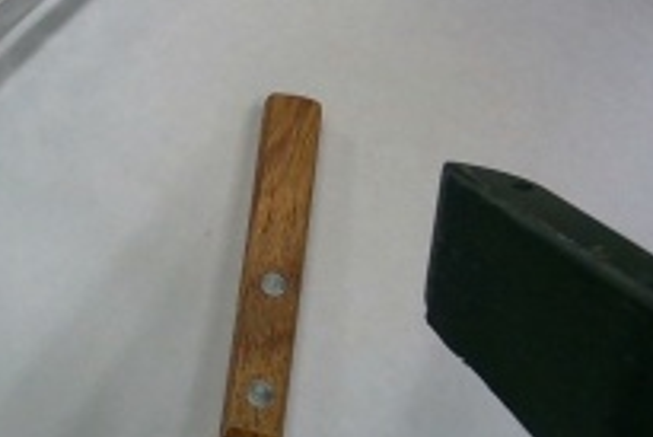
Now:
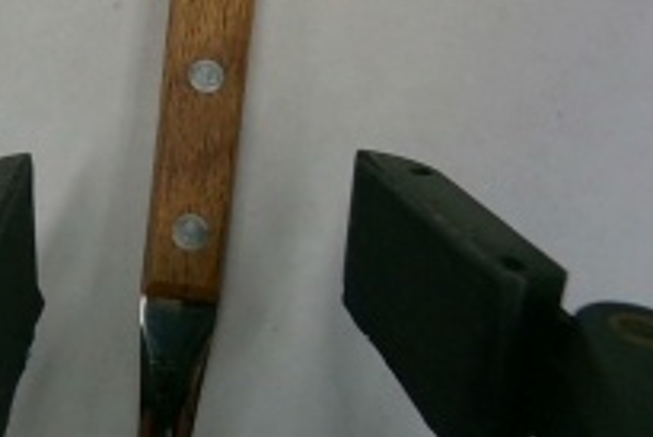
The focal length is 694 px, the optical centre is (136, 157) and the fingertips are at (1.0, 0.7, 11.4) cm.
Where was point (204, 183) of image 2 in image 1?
[270, 359]
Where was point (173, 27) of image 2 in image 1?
[250, 249]
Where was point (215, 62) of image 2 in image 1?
[279, 275]
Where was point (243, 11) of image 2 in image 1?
[300, 243]
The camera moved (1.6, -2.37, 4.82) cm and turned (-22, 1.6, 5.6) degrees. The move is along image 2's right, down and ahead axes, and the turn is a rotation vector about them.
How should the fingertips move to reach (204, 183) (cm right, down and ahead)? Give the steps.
Match in image 1: (270, 359)
Lens distortion: small
Corrected for the turn = (270, 359) rotated by (22, -1.6, -5.6) degrees = (251, 74)
Shift in y = 74 - 183 = -109 px
Pixels from centre = 74 - 157 = -83 px
Depth = (focal length * move down - pixels from centre * move ahead) / shift = (694 * (-2.37) - (-83) * 4.82) / (-109) = (-1644.78 - (-400.06)) / (-109) = -1244.72 / (-109) = 11.4 cm
Right of the camera = (x - centre x) * depth / focal length = (204 - 136) * 11.4 / 694 = 1.1 cm
Down from the camera = (y - centre y) * depth / focal length = (183 - 157) * 11.4 / 694 = 0.4 cm
From the fingertips = (right, down, depth) - fingertips = (1.1, 0.4, 11.4) - (1.0, 0.7, 11.4) = (0.1, -0.3, 0.0) cm
Would the fingertips close on that exact spot? yes
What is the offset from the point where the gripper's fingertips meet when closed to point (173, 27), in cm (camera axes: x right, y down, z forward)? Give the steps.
Match in image 1: (250, 249)
Lens distortion: small
Corrected for the turn = (250, 249) rotated by (22, -1.6, -5.6) degrees = (228, -32)
Shift in y = -32 - 27 = -59 px
Pixels from centre = -32 - 157 = -189 px
Depth = (focal length * move down - pixels from centre * move ahead) / shift = (694 * (-2.37) - (-189) * 4.82) / (-59) = (-1644.78 - (-910.98)) / (-59) = -733.8 / (-59) = 12.4 cm
Right of the camera = (x - centre x) * depth / focal length = (173 - 136) * 12.4 / 694 = 0.7 cm
Down from the camera = (y - centre y) * depth / focal length = (27 - 157) * 12.4 / 694 = -2.3 cm
From the fingertips = (right, down, depth) - fingertips = (0.7, -2.3, 12.4) - (1.0, 0.7, 11.4) = (-0.3, -3.0, 1.0) cm
Would the fingertips close on that exact spot? no
